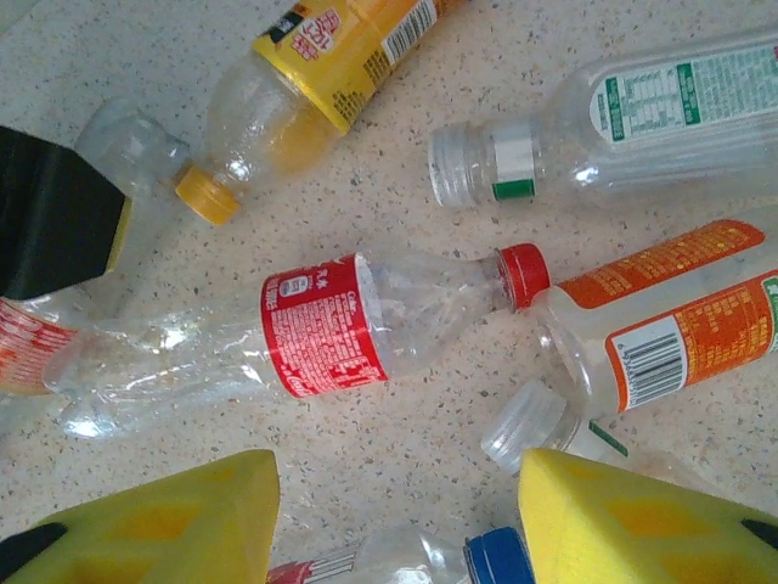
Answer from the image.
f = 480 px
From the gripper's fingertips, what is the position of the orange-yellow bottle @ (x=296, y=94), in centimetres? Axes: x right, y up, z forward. -4.6, 13.0, 12.9
